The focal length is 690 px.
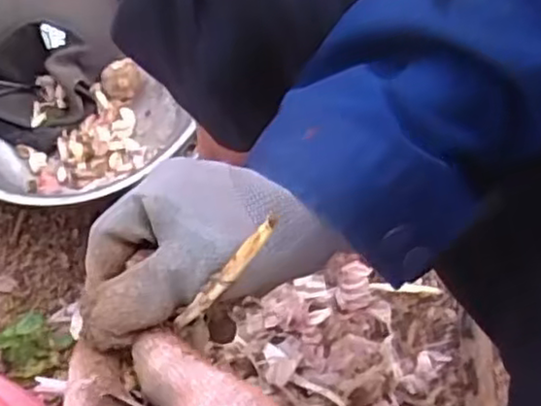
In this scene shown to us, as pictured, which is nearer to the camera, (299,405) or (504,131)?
(504,131)

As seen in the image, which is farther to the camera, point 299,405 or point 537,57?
point 299,405

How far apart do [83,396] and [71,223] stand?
61.7cm

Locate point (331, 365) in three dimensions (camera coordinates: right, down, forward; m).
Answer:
(0.061, 0.164, 0.694)

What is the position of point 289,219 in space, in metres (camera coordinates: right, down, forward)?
(0.009, 0.008, 0.337)

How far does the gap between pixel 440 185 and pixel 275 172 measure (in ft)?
0.30

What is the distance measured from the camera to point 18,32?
0.88 metres

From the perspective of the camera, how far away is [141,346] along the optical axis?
333 millimetres

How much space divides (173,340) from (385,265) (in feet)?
0.39

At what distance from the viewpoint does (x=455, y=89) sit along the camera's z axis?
0.37 meters

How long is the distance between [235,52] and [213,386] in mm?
238

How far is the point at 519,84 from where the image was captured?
0.37 meters

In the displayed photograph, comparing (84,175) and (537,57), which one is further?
(84,175)

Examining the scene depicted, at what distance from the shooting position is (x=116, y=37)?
623 millimetres

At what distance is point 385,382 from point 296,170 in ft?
1.63

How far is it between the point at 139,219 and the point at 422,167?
0.485 ft

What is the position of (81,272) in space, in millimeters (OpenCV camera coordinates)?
(-233, 85, 840)

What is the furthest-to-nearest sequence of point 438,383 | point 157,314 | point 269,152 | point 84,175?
point 84,175 → point 438,383 → point 269,152 → point 157,314

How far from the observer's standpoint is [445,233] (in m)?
0.39

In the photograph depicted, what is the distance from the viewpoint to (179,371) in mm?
314

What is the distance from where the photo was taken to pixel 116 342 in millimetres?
330

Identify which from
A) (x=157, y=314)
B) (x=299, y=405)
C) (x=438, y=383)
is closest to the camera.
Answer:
(x=157, y=314)

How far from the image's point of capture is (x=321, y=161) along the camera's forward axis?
1.121 ft
